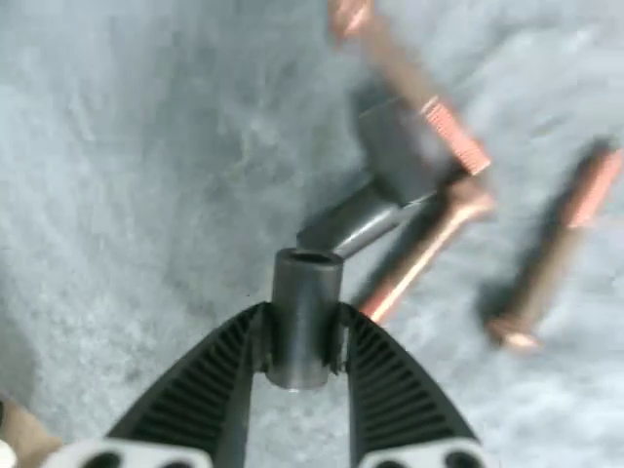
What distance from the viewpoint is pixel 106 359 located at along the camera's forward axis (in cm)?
17.8

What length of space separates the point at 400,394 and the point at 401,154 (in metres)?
0.080

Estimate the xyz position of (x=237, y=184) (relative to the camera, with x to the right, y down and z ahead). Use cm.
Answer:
(-3.2, -1.9, 16.6)

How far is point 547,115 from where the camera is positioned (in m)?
0.151

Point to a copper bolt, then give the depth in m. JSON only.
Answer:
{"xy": [419, 255], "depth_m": 0.153}

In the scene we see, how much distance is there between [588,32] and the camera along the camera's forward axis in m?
0.147

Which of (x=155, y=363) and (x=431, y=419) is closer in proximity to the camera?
(x=431, y=419)

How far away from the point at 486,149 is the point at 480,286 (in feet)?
0.159

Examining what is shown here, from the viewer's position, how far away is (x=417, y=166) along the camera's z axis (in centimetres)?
14.5

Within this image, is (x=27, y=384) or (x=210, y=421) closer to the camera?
(x=210, y=421)

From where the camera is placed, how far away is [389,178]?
0.478ft

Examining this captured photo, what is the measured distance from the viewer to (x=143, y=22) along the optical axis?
0.164 meters

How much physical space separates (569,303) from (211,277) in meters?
0.131

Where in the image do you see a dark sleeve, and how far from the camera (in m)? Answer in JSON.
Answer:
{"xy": [307, 283], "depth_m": 0.116}

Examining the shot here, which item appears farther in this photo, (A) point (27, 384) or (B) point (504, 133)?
(A) point (27, 384)

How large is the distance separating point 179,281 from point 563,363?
0.144 meters

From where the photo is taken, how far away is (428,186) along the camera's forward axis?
14.6 centimetres

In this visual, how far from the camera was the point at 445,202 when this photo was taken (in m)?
0.155

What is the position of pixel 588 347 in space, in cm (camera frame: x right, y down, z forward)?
(9.3, 4.0, 15.5)
